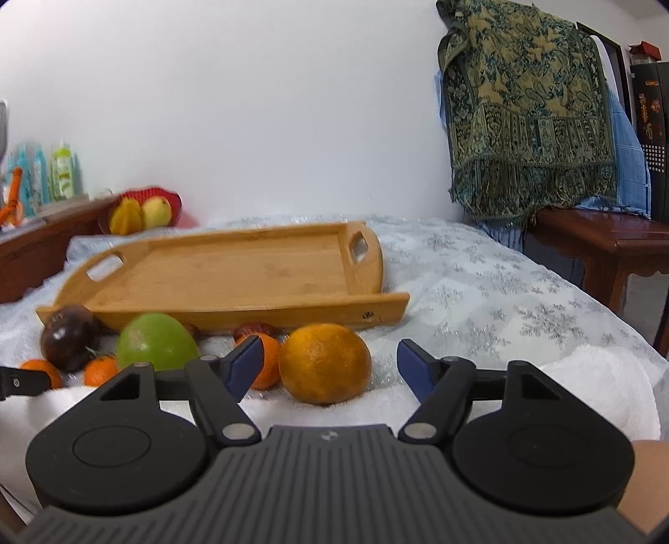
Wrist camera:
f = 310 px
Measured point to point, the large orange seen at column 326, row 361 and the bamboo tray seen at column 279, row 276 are 7.1 inches apart.
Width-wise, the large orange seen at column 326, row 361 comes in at 1.9 inches.
